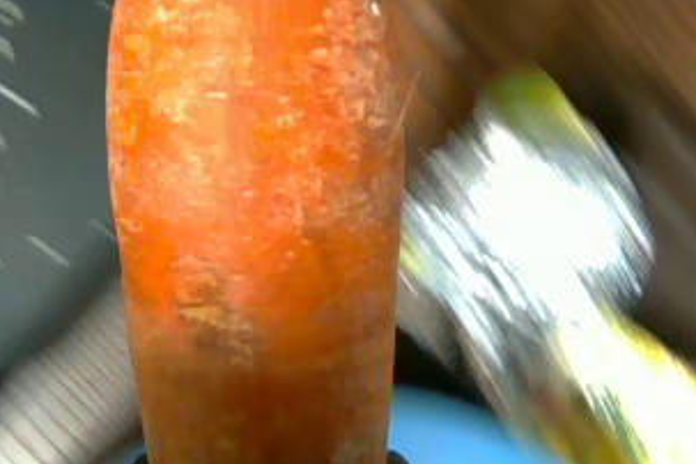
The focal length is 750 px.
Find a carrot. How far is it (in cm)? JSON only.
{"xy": [256, 74], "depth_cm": 6.2}
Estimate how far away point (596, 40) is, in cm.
24.7
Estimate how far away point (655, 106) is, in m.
0.250
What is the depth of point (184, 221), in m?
0.066
